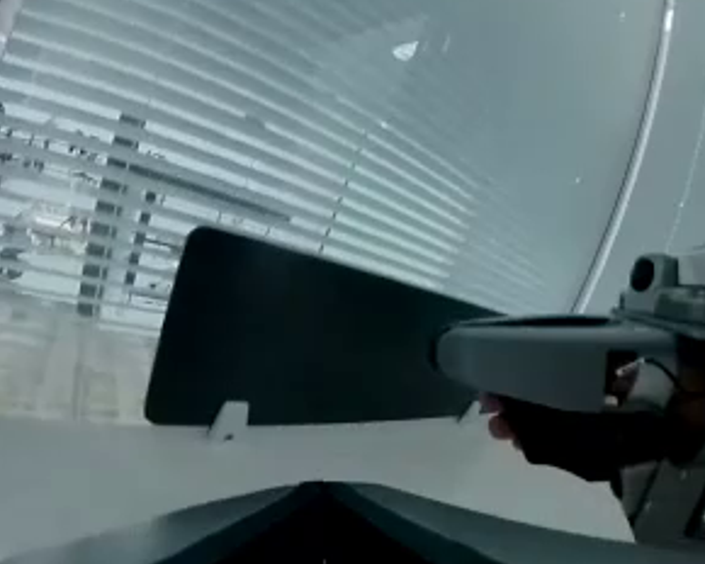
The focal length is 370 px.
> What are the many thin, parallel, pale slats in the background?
They are horizontal window blinds.
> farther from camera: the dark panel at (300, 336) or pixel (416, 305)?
pixel (416, 305)
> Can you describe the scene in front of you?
A dark, flat panel with rounded corners stands upright on a pale surface, held by small light-coloured supports. Behind it are horizontal window blinds with a view through the slats on the left. On the right, a hand is near a grey device, and the whole picture has a cool, bluish-grey tint.
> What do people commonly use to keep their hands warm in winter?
Gloves or mittens
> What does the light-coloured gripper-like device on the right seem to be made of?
Probably plastic
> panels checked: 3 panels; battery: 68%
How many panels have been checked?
3 panels
